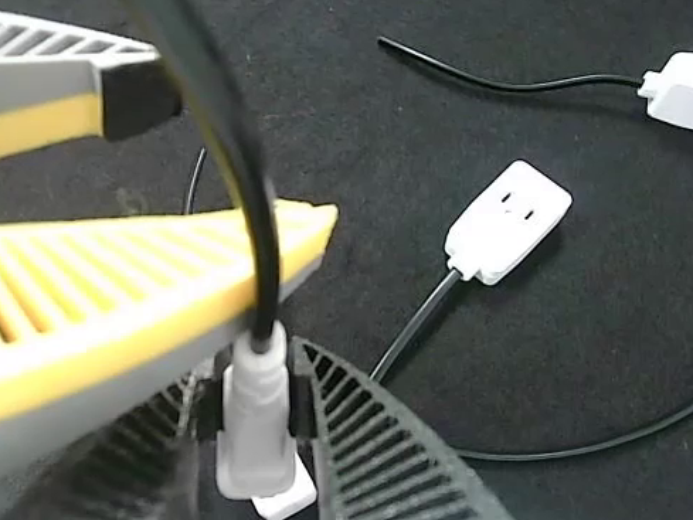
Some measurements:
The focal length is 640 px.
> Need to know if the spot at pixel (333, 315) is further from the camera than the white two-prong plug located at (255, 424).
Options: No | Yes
Yes
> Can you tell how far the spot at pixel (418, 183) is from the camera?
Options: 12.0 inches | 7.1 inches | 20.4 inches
12.0 inches
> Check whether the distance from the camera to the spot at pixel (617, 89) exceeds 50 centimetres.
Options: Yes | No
No
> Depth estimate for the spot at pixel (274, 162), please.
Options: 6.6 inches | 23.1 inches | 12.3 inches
12.3 inches
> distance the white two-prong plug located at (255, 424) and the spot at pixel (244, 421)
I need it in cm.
0.2 centimetres
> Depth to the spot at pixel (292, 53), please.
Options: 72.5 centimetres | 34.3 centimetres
34.3 centimetres
